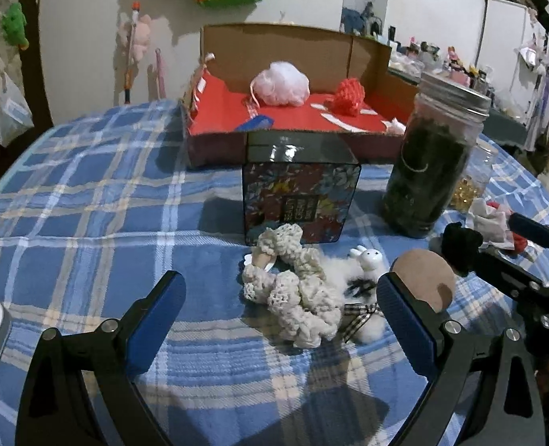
Between pixel [123, 166] and the checked tablecloth at [83, 198], how far is it?
Estimated: 60 millimeters.

Tell me how far into the scene the checked tablecloth at [83, 198] sits, measured from the camera.
I'd estimate 185 millimeters.

need distance pixel [469, 220] to pixel [385, 200]
Roughly 106 millimeters in a straight line.

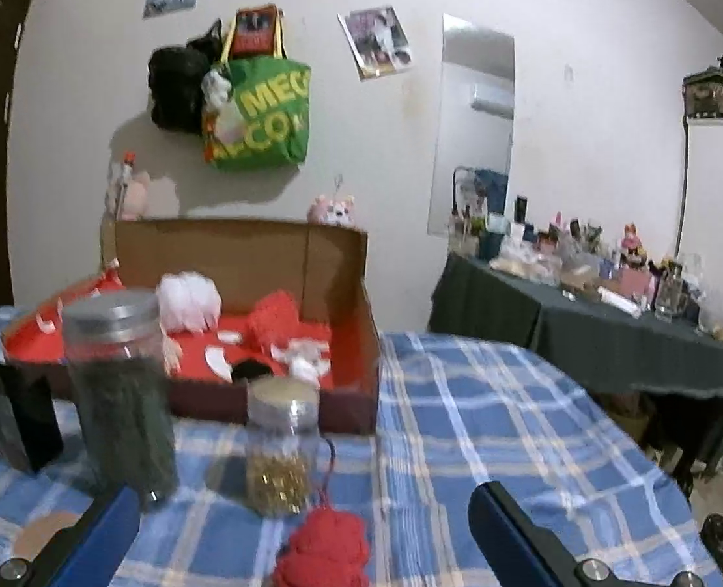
Between pixel [352, 47] and the cluttered side table at [594, 323], how far is it?
Estimated: 1167 millimeters.

Tell me how far into the scene the red knitted soft toy at [320, 565] sits, measured from the camera.
I'd estimate 150 millimeters.

need distance pixel [162, 129] to the red knitted soft toy at [320, 565]
Roughly 1484 millimeters in a straight line.

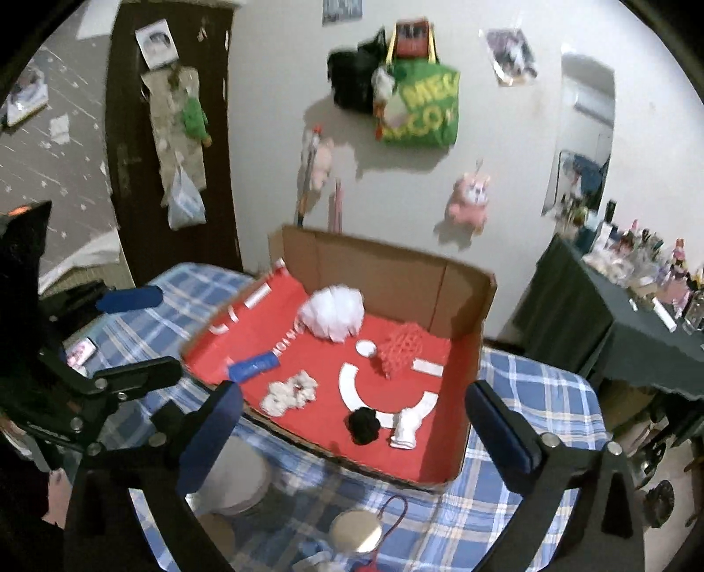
Between the blue packet at [253, 368] and pixel [487, 125], how far is it?
Estimated: 1197 millimeters.

Tell me how far into the scene the open cardboard box at [396, 273] sits, measured from the camera.
I'd estimate 407 millimeters.

need distance the white lid at [238, 480] to the round metal lid at [357, 530]
Roughly 96 millimeters in a straight line.

